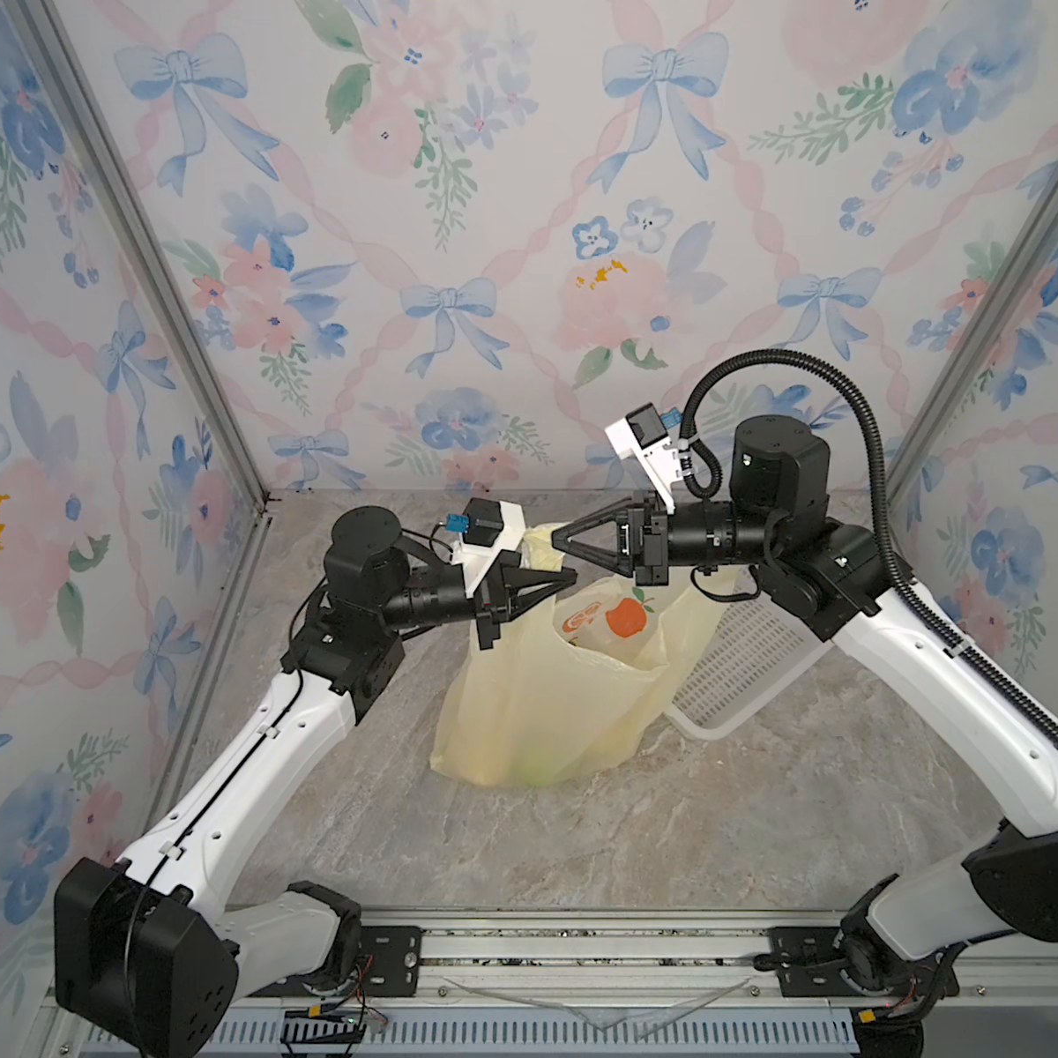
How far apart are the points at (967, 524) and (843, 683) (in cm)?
34.4
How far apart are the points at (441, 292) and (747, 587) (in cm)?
67.0
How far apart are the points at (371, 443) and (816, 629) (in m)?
0.887
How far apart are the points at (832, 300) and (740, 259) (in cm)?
16.0
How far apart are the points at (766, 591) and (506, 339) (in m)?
0.664
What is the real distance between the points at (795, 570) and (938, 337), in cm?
75.9
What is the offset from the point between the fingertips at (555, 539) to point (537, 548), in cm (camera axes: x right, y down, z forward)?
-1.6, 0.9, -0.2
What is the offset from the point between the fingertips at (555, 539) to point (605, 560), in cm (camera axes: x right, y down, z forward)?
4.4, 1.9, -1.8
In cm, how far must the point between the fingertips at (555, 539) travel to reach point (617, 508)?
6.8
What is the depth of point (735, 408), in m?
1.138
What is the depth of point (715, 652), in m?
1.018
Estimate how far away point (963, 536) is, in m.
1.067
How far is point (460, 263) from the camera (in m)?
0.942
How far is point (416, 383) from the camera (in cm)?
109.2
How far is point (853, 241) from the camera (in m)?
0.914
